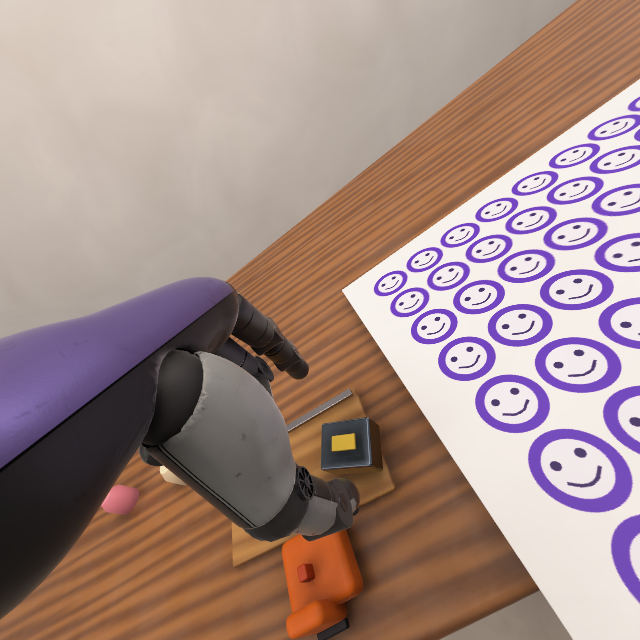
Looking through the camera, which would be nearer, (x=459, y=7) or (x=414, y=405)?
(x=414, y=405)

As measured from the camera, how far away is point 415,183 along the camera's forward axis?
59.8 cm

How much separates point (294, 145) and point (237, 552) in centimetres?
137.4

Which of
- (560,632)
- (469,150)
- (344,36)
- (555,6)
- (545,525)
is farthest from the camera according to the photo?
(555,6)

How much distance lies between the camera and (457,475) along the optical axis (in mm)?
289

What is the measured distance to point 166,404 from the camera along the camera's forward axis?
0.110 metres

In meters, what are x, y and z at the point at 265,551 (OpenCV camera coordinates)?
(-0.062, 0.264, 0.339)

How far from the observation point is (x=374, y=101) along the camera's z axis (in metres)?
1.263

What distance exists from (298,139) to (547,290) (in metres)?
1.256

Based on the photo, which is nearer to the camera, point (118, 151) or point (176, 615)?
point (176, 615)

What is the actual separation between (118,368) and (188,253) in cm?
147.0

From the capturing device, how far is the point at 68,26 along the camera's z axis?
0.899 meters

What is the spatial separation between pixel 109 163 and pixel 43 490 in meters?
1.428

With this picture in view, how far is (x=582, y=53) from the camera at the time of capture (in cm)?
54.8

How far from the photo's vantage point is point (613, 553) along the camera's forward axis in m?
0.169

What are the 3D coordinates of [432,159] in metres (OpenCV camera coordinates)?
(0.232, -0.331, 0.614)

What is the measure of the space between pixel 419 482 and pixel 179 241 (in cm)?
140.4

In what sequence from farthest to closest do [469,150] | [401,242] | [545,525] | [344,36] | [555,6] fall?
[555,6] → [344,36] → [469,150] → [401,242] → [545,525]

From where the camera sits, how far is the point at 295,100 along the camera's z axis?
46.40 inches

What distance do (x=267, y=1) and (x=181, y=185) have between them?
0.687 metres

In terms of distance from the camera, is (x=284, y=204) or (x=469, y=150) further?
(x=284, y=204)

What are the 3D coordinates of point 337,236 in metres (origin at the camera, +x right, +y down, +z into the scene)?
(0.038, -0.180, 0.642)

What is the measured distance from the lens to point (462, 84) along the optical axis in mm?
1327
